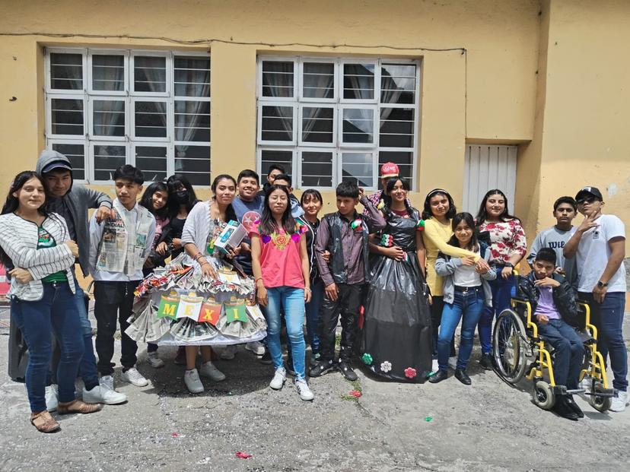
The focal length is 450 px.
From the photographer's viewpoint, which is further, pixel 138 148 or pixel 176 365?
pixel 138 148

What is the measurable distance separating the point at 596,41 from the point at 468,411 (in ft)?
18.9

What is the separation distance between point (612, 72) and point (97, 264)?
23.3ft

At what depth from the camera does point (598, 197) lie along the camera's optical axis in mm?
3809

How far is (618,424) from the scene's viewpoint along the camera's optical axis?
3.45 meters

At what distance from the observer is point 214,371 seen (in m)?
3.99

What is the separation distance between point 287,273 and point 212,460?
1.51 meters

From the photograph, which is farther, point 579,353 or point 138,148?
point 138,148

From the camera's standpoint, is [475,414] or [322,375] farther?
[322,375]

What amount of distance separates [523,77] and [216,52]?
177 inches

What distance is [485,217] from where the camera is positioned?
4559 millimetres

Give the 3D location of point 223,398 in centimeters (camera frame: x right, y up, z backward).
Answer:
(-74, -131, -362)

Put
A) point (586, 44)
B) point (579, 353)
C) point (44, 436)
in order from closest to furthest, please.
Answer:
point (44, 436) < point (579, 353) < point (586, 44)

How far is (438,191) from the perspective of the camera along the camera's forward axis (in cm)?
421

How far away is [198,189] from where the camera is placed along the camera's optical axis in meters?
6.63

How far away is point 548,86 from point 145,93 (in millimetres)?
5838

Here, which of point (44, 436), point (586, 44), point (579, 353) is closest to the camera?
point (44, 436)

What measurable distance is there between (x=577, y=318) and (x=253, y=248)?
286 centimetres

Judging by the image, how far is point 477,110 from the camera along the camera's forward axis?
664 centimetres

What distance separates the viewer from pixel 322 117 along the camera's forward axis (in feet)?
22.6

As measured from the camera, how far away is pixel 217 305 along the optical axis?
3627 mm

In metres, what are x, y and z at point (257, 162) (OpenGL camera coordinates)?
(-0.86, 1.11, -6.76)

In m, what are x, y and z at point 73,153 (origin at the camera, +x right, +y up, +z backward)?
(-3.61, 1.23, -6.73)
